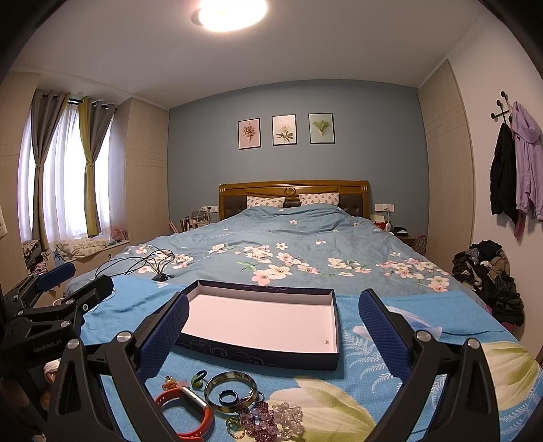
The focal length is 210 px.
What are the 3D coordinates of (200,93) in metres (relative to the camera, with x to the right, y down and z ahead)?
(-1.020, -2.003, 2.318)

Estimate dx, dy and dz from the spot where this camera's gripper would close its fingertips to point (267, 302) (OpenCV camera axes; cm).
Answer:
(-1.2, 9.8, 28.1)

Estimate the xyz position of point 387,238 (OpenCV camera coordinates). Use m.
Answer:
(0.748, 0.020, 1.211)

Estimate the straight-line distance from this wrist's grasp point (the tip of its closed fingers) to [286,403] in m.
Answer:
0.154

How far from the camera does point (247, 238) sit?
1147mm

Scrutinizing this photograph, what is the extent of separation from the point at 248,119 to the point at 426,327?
2.761 meters

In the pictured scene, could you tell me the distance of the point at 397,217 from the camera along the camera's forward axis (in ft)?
7.239

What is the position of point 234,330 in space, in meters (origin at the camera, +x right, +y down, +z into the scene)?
(-0.063, 0.157, 0.317)

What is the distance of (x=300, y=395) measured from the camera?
185 millimetres

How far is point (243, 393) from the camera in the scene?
0.619ft

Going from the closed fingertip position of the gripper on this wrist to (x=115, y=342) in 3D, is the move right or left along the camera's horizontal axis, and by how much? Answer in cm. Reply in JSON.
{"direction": "left", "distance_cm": 6.1}

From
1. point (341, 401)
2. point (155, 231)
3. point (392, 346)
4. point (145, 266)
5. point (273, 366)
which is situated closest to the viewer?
point (392, 346)

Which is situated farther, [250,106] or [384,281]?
[250,106]

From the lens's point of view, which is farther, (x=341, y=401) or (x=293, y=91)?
(x=293, y=91)

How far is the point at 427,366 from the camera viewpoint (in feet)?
0.146

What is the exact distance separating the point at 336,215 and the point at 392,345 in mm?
1953

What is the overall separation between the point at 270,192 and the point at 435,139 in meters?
2.150

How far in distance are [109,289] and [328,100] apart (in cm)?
274.7

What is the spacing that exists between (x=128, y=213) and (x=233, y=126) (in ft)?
5.811

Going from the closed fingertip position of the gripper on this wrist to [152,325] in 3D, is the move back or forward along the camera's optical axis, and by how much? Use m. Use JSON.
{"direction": "back", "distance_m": 0.056}

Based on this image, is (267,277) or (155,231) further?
(155,231)

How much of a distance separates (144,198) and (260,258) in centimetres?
242.4

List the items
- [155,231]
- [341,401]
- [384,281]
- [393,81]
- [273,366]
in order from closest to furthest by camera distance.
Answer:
1. [341,401]
2. [273,366]
3. [384,281]
4. [393,81]
5. [155,231]

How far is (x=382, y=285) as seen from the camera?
2.012 feet

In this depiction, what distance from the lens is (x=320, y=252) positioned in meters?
1.063

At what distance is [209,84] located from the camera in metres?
2.104

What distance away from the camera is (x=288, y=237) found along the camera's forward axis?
131.1 centimetres
